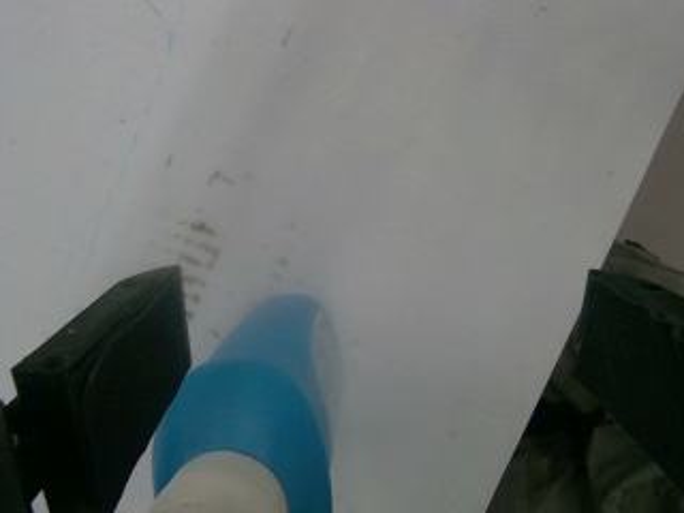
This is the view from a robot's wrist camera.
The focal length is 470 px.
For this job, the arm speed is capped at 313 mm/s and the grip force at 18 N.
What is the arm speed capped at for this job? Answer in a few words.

313 mm/s

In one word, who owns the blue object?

Unknown

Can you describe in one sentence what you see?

My two dark gripper fingers are open above a white, slightly marked surface, with a rounded blue and off-white object between them and some dark, crumpled-looking material off the edge at the right.

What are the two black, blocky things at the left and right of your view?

My gripper's fingers

Farther one, the bottle at pixel (255, 417) or point (428, 251)? Tell me briefly.

Point (428, 251) is the more distant one.

